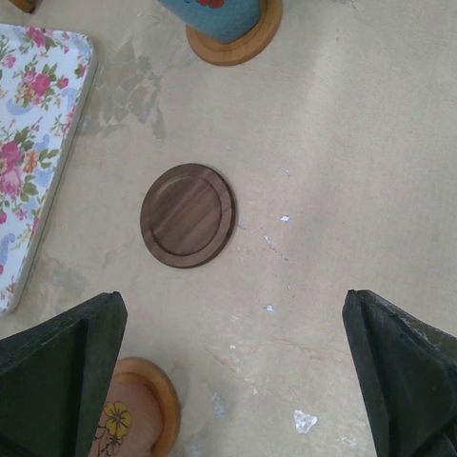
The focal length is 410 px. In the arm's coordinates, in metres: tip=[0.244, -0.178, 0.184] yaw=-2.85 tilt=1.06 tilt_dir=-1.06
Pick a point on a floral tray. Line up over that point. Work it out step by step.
Floral tray: at (20, 69)
Where the gripper would land: (329, 306)
Gap right in the image: about -0.328 m
Gap up in the image: about 0.257 m
Image right, in the arm's axes = (cos(yaw), sin(yaw)) = (cos(-2.85), sin(-2.85)) = (-0.958, -0.287)
Image up, in the arm's axes = (-sin(yaw), cos(yaw)) = (0.287, -0.958)
Move = gap right * image right + gap up * image up = -0.328 * (-0.958, -0.287) + 0.257 * (0.287, -0.958) = (0.388, -0.152) m
Target = tip + move = (0.244, -0.178) + (0.388, -0.152) = (0.632, -0.330) m
Distance to move = sqrt(0.388^2 + (-0.152)^2) = 0.417 m
Lined up already (within 0.02 m)? 0.417 >= 0.02, so no
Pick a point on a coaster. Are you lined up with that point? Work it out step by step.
Coaster: at (188, 205)
Where the gripper would land: (329, 306)
Gap right in the image: about -0.116 m
Gap up in the image: about 0.085 m
Image right, in the arm's axes = (cos(yaw), sin(yaw)) = (cos(-2.85), sin(-2.85)) = (-0.958, -0.287)
Image up, in the arm's axes = (-sin(yaw), cos(yaw)) = (0.287, -0.958)
Move = gap right * image right + gap up * image up = -0.116 * (-0.958, -0.287) + 0.085 * (0.287, -0.958) = (0.136, -0.048) m
Target = tip + move = (0.244, -0.178) + (0.136, -0.048) = (0.380, -0.226) m
Distance to move = sqrt(0.136^2 + (-0.048)^2) = 0.144 m
Lined up (within 0.02 m)? 0.144 >= 0.02, so no
